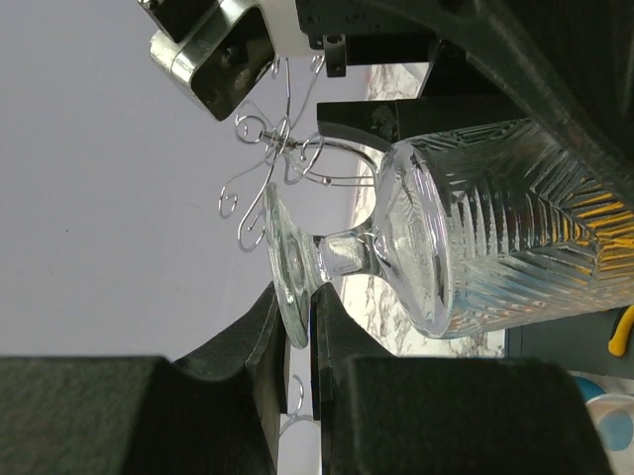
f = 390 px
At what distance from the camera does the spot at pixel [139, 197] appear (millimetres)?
about 622 millimetres
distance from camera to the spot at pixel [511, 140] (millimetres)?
about 110 millimetres
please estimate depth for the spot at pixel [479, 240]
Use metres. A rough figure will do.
about 0.10 metres
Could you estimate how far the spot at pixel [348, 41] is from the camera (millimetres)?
about 161 millimetres
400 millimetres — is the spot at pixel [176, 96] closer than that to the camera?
no
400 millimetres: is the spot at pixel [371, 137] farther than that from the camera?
no
